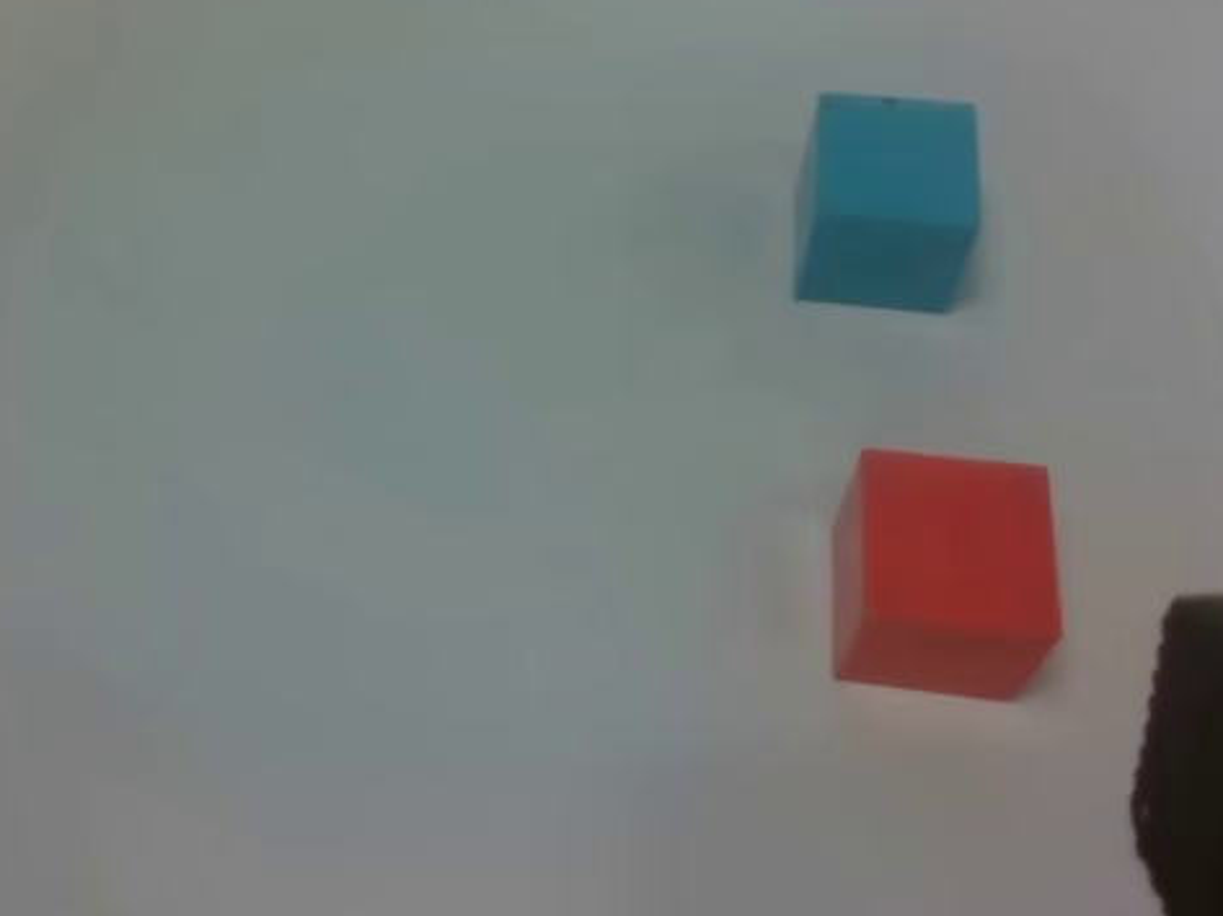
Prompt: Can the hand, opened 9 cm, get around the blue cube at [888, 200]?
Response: Yep.

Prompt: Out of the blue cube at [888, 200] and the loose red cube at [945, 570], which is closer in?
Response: loose red cube

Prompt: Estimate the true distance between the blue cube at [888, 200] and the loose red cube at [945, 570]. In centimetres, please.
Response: 10.2

